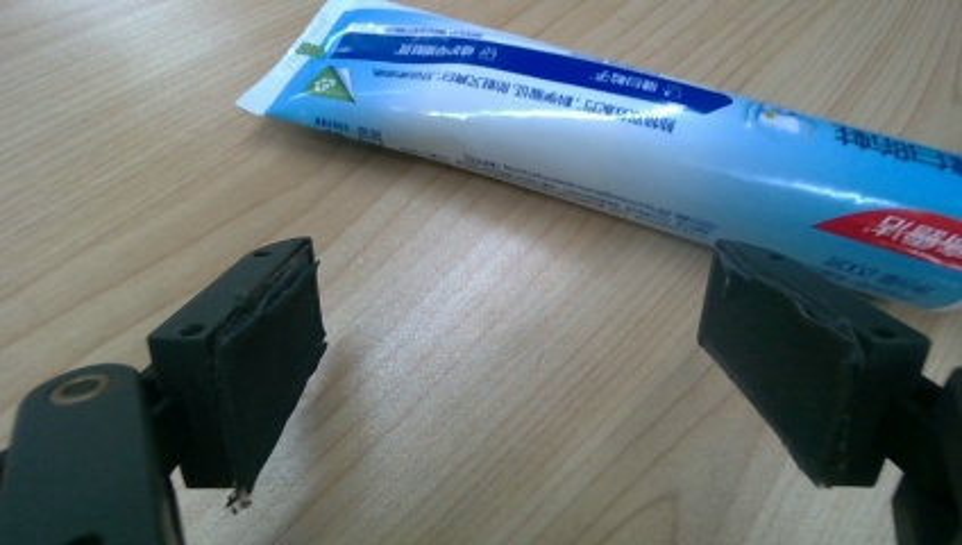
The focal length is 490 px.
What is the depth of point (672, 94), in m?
0.12
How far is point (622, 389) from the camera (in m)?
0.12
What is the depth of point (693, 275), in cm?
13.6
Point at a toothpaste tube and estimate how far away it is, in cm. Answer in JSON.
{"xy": [699, 162], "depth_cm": 11.5}
